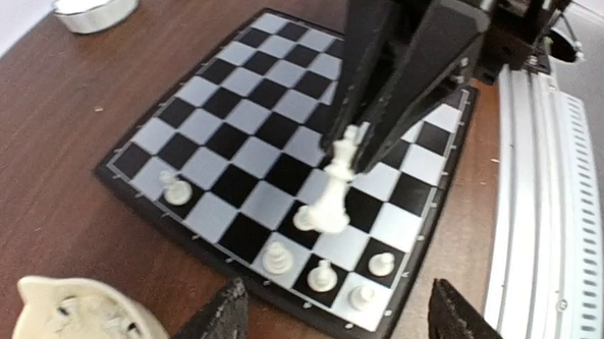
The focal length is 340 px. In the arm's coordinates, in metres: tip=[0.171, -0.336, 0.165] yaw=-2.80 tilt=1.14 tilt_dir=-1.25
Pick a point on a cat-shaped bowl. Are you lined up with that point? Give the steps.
Cat-shaped bowl: at (73, 316)
Where the gripper would land if lowered vertically: (326, 337)
Offset right in the image: about -0.188 m
Offset up in the image: about -0.018 m (measured in the arm's xy plane; from this camera angle, the point appears above the landing spot)
Image right, in the arm's axes = (cos(yaw), sin(yaw)) = (cos(-2.80), sin(-2.80)) = (-0.942, -0.335)
Image up, in the arm's axes = (-sin(yaw), cos(yaw)) = (0.335, -0.942)
Move = offset right * image right + offset up * image up = -0.188 * (-0.942, -0.335) + (-0.018) * (0.335, -0.942) = (0.171, 0.080) m
Target = tip + move = (0.171, -0.336) + (0.171, 0.080) = (0.342, -0.256) m
Length of the move = sqrt(0.171^2 + 0.080^2) = 0.189 m
Lined up (within 0.02 m)? 0.189 >= 0.02, so no
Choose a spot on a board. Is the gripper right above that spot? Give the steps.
Board: at (236, 129)
Where the gripper would land if lowered vertically: (326, 337)
Offset right in the image: about -0.083 m
Offset up in the image: about 0.164 m
Image right, in the arm's axes = (cos(yaw), sin(yaw)) = (cos(-2.80), sin(-2.80)) = (-0.942, -0.335)
Image up, in the arm's axes = (-sin(yaw), cos(yaw)) = (0.335, -0.942)
Move = offset right * image right + offset up * image up = -0.083 * (-0.942, -0.335) + 0.164 * (0.335, -0.942) = (0.133, -0.127) m
Target = tip + move = (0.171, -0.336) + (0.133, -0.127) = (0.304, -0.463) m
Length of the move = sqrt(0.133^2 + (-0.127)^2) = 0.184 m
Lined up (within 0.02 m)? 0.184 >= 0.02, so no
